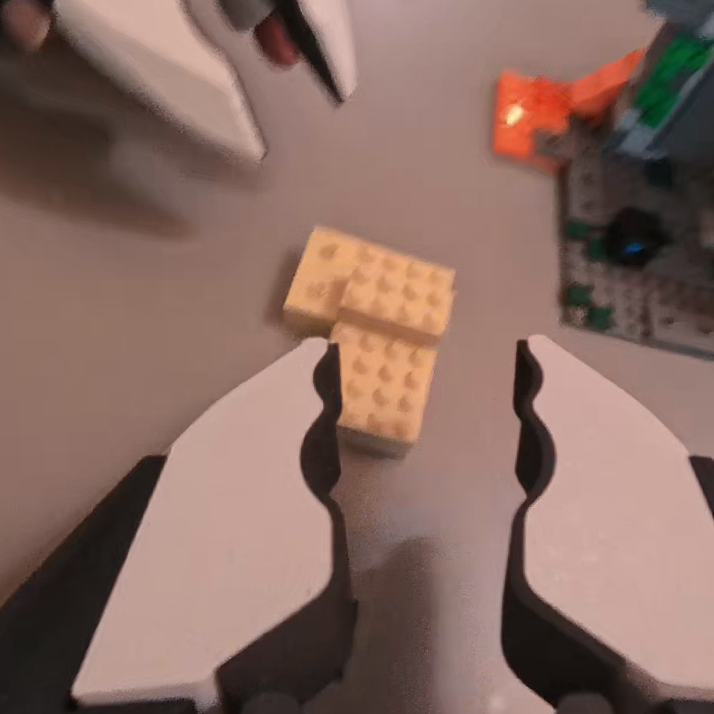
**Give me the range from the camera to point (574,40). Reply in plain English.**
Point (574,40) is at a depth of 30.6 centimeters.

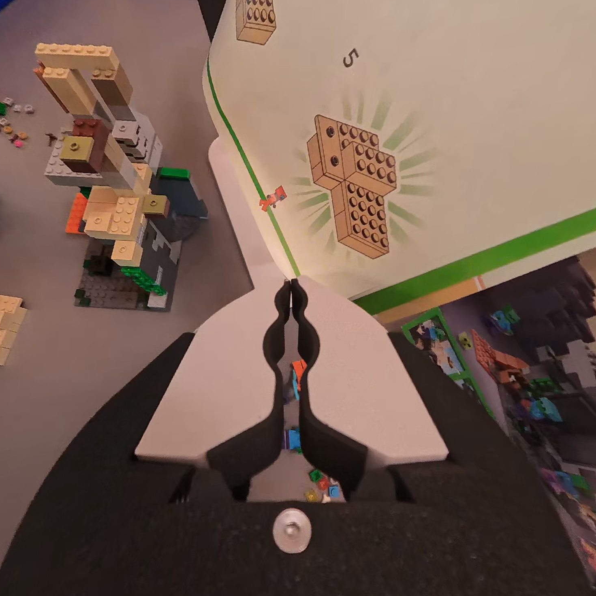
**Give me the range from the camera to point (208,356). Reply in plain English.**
Point (208,356) is at a depth of 8.7 centimeters.

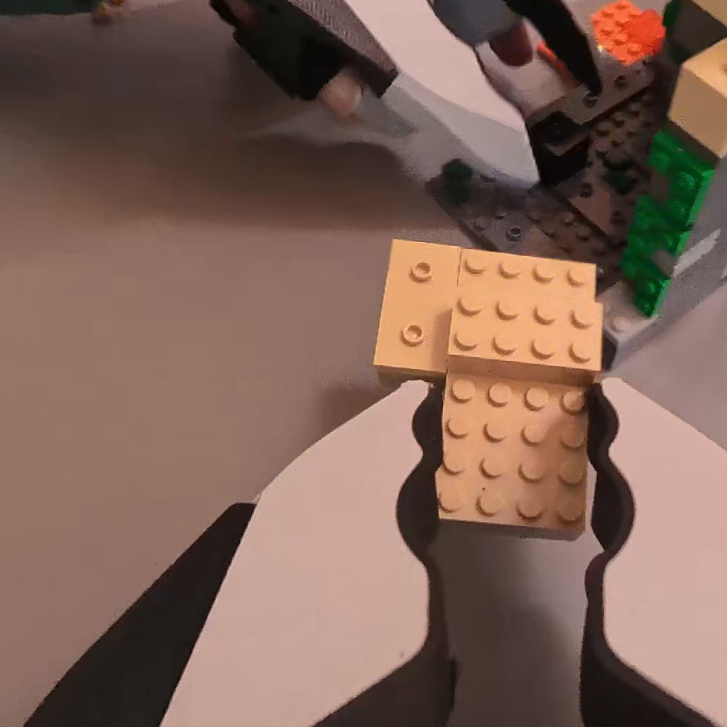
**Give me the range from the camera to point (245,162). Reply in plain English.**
Point (245,162) is at a depth of 26.3 centimeters.

